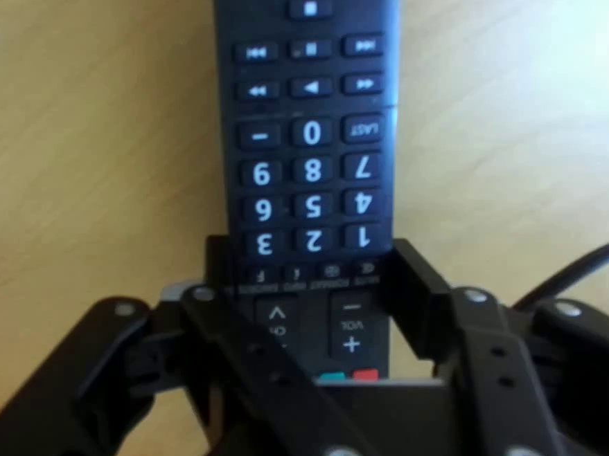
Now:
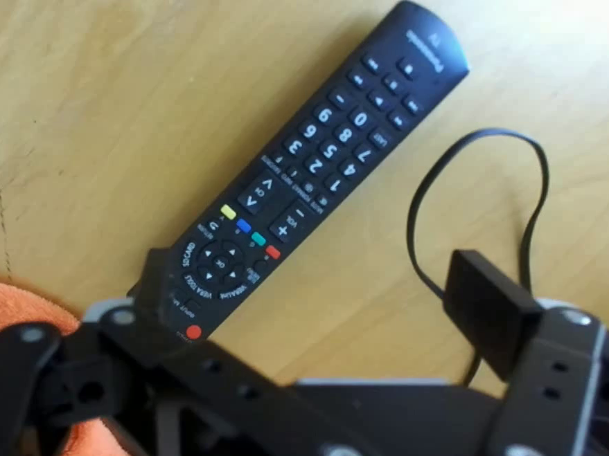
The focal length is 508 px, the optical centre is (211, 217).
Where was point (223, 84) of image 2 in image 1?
hidden
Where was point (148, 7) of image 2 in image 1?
out of view
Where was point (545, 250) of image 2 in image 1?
out of view
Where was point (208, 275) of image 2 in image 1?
hidden
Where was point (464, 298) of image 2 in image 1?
on the gripper
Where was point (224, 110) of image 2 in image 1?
hidden
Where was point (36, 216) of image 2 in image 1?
out of view
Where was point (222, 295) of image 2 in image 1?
hidden
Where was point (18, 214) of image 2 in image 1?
out of view
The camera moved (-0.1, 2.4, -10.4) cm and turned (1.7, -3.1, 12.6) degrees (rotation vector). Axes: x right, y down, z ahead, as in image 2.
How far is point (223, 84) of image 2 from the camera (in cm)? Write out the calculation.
In image 1: hidden, so can't triangulate
Depth ≈ 27.2 cm
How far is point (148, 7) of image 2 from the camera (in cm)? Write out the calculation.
In image 1: out of view, so can't triangulate
Depth ≈ 26.1 cm
